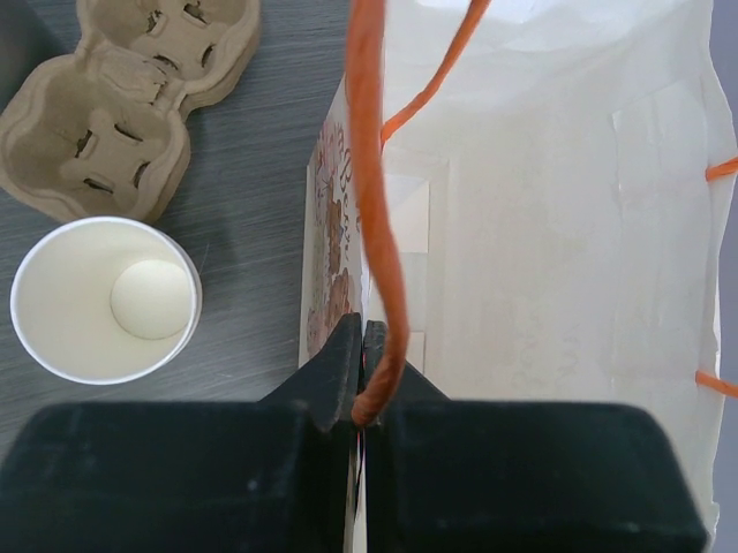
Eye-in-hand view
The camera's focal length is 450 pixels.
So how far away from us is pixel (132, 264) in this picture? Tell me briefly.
The camera depth at pixel (132, 264) is 0.328 m.

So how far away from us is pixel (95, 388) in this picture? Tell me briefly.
The camera depth at pixel (95, 388) is 0.343 m.

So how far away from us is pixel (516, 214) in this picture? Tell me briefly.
The camera depth at pixel (516, 214) is 0.342 m.

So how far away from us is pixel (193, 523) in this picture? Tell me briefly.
The camera depth at pixel (193, 523) is 0.029 m.

